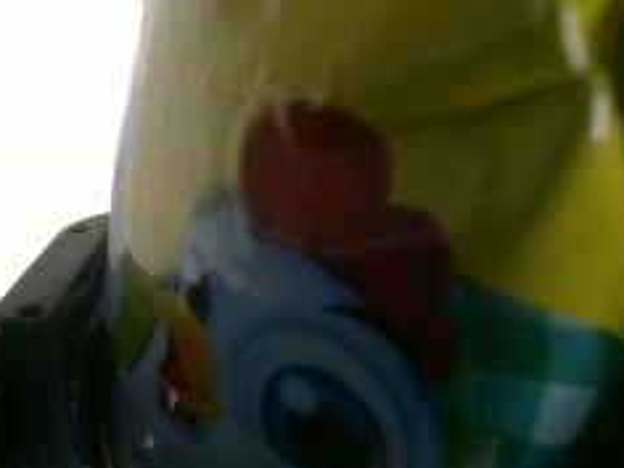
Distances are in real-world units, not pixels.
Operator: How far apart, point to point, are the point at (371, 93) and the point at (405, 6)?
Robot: About 0.008m.
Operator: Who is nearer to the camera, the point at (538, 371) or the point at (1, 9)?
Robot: That would be the point at (538, 371).
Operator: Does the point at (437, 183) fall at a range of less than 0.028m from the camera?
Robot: no
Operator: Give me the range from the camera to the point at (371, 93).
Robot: Around 0.053m.
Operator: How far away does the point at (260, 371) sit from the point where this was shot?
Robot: That's 0.065m.
